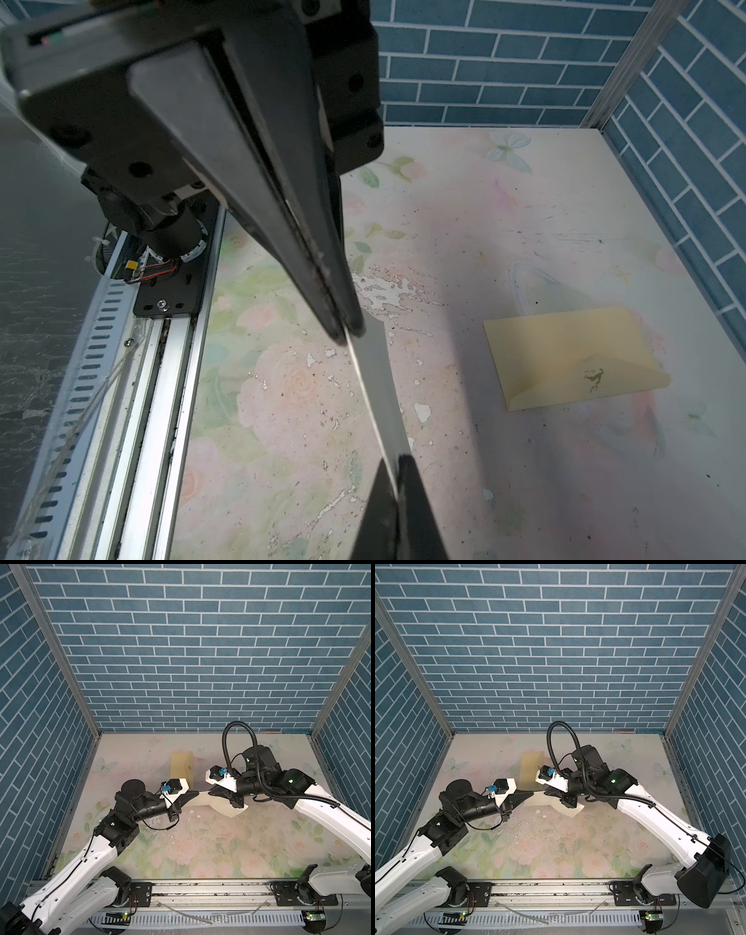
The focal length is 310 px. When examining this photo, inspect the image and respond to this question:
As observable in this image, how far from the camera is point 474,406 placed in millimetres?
358

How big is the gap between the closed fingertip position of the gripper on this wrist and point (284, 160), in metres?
0.088

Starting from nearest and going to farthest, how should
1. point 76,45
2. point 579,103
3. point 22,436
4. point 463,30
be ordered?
point 76,45 → point 22,436 → point 463,30 → point 579,103

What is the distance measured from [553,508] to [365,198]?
44.7 cm

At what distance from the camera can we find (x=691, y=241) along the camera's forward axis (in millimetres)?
501

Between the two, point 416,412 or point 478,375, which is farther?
point 478,375

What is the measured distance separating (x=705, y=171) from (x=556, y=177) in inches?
8.51

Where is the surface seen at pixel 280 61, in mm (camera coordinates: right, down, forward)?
(-23, -52, 84)

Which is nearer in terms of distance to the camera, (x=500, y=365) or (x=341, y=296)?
(x=341, y=296)

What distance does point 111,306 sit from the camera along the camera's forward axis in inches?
15.89

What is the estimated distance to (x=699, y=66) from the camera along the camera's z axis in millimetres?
486

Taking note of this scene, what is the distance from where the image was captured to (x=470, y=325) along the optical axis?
409 mm

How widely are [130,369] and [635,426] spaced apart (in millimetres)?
591

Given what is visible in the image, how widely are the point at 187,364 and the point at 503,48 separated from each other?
686mm

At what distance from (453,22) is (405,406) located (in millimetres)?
570

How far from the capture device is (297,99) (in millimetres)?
84

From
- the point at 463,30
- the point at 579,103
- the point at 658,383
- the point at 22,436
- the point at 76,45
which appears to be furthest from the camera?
the point at 579,103

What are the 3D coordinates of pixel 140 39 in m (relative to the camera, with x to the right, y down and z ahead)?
(-0.055, -0.054, 0.082)

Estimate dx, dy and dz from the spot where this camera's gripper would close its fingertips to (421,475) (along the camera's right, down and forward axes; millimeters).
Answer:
(47, 139, 229)

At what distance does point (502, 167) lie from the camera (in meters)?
0.566

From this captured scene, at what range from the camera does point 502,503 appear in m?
0.310

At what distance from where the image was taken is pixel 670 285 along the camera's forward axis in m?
0.454

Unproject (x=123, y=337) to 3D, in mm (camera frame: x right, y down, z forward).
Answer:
(-288, 63, 386)

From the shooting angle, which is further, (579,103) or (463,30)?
(579,103)

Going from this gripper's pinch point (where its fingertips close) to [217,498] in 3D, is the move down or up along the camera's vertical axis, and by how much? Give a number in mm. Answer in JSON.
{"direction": "down", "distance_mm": 146}

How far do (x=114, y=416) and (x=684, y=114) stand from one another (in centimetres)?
90.4

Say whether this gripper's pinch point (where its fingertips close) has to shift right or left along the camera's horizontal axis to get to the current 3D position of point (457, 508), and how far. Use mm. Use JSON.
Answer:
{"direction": "right", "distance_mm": 81}
